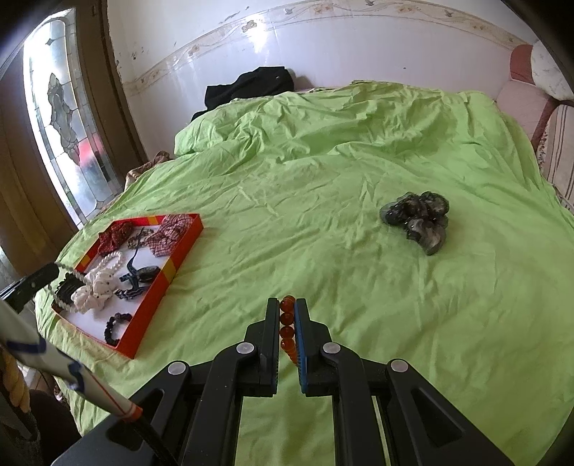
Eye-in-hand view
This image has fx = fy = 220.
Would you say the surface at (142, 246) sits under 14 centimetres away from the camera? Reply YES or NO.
NO
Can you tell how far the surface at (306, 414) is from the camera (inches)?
Depth: 5.4 inches.
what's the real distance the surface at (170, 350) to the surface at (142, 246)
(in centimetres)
About 23.5 centimetres.
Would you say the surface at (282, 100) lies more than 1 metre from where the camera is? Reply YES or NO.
NO
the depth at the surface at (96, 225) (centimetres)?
Roughly 48.0 centimetres from the viewpoint.
